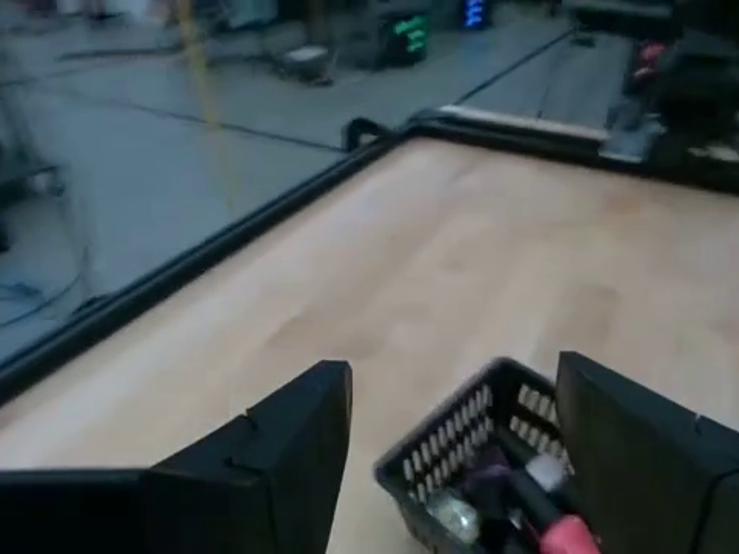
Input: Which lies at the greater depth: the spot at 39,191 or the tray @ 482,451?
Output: The spot at 39,191, I'd say.
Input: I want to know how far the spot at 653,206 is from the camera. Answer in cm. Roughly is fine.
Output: About 56 cm from the camera.
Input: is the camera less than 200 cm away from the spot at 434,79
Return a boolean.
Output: false
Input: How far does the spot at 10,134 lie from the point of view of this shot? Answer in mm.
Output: Depth: 2962 mm.
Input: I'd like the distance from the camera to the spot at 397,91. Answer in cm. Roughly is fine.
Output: The depth is 416 cm.
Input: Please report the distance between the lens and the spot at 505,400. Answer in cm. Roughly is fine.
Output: 29 cm, roughly.
